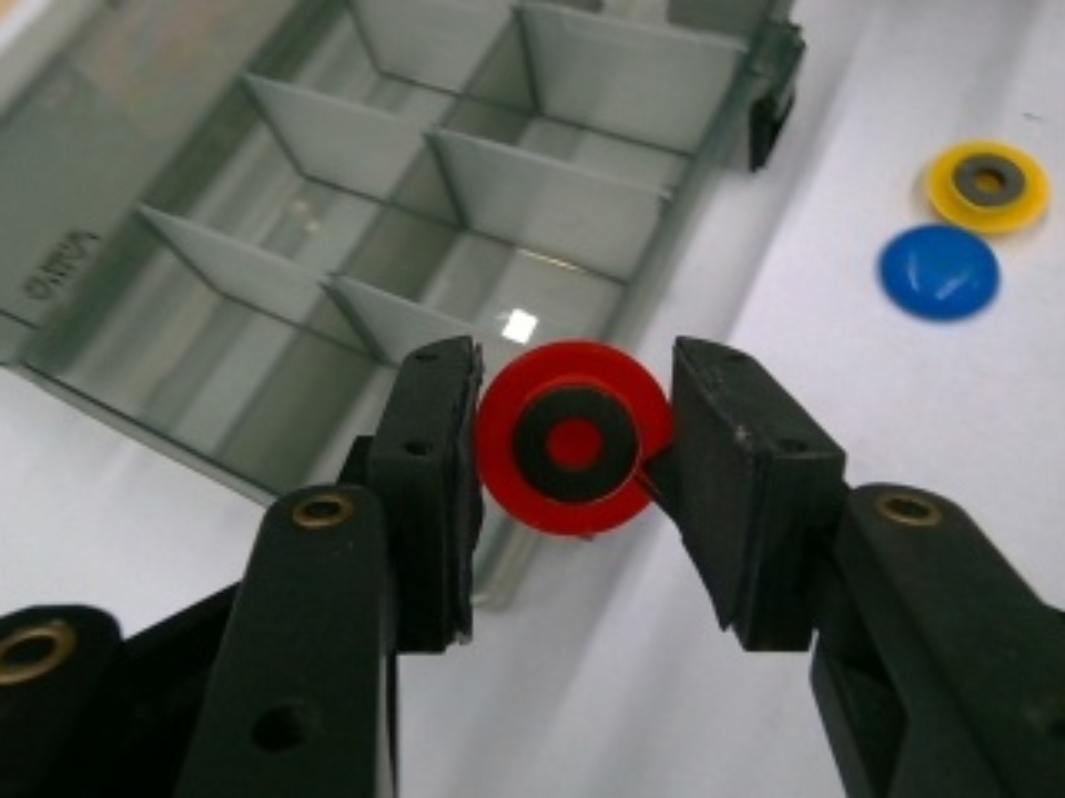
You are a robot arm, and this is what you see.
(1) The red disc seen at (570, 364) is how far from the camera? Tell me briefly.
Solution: The red disc seen at (570, 364) appears at a camera distance of 98 mm.
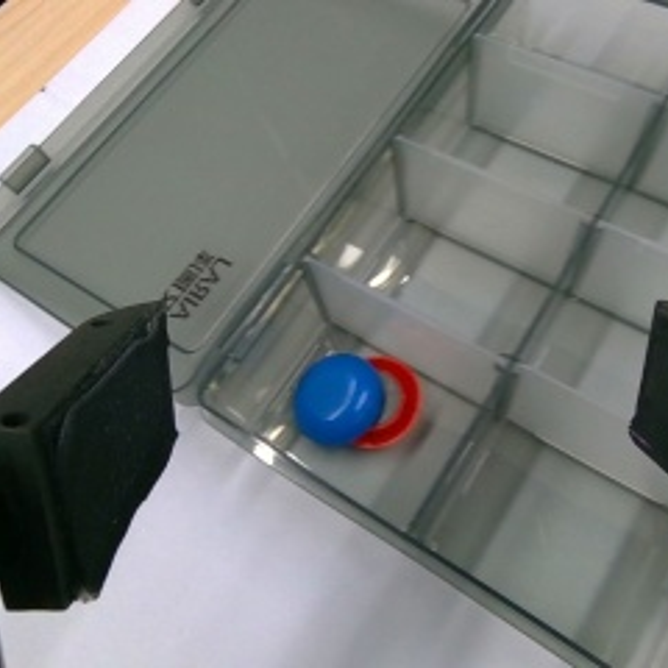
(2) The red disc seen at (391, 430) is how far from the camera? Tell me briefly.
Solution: The red disc seen at (391, 430) appears at a camera distance of 180 mm.
